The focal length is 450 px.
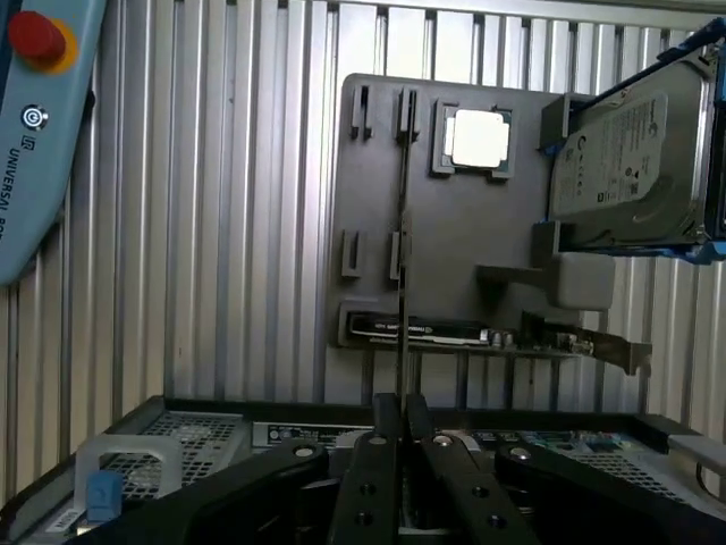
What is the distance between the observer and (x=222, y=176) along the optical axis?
0.353m

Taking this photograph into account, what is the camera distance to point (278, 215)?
0.355 m

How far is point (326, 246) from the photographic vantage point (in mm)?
357

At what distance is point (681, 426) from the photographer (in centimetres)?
33.9

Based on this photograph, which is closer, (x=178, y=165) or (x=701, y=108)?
(x=701, y=108)

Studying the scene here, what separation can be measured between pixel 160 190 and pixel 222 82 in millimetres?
98

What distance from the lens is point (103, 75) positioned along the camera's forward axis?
34.3 centimetres

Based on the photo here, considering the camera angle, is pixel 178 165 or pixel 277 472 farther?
pixel 178 165

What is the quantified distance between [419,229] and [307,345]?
128 millimetres

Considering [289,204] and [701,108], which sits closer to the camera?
[701,108]

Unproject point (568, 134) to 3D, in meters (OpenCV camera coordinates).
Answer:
(0.156, -0.108, 0.334)

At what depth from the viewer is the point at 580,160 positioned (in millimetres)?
316

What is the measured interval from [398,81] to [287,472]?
0.327 metres

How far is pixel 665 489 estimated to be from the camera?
0.271m

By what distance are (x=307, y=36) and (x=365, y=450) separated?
344mm

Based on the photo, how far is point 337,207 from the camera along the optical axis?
353 millimetres

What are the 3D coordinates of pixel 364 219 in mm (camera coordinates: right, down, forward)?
(2, -46, 353)
